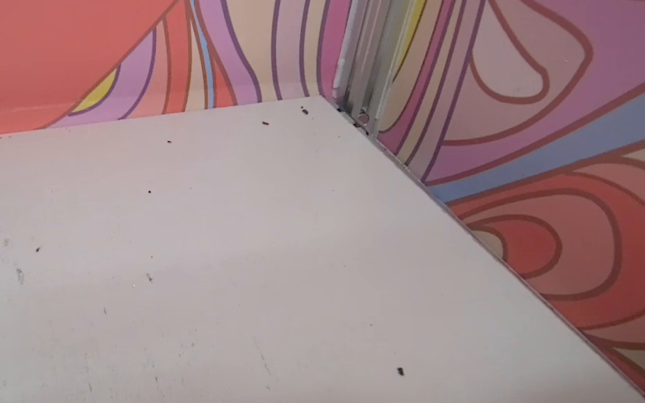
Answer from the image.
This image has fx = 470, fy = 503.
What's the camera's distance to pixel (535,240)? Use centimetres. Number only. 34.2
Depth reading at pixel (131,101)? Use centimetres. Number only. 41.3
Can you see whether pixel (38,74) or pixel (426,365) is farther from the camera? pixel (38,74)
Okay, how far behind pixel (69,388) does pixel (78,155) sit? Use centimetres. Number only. 14.7
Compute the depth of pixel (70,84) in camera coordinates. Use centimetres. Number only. 37.7
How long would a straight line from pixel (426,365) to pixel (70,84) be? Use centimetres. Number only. 34.3
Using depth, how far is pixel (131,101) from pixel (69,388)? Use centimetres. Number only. 28.7
